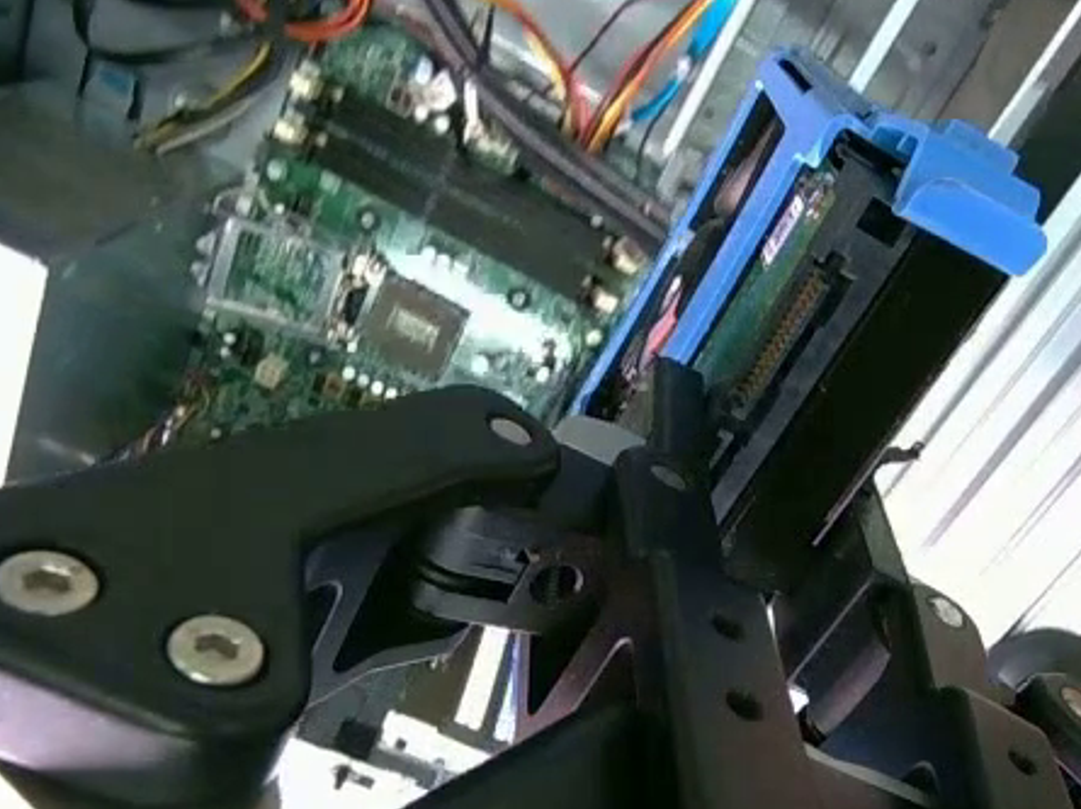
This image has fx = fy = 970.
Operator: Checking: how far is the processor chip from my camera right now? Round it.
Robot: 18 in.
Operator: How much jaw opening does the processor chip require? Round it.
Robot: 2 in.
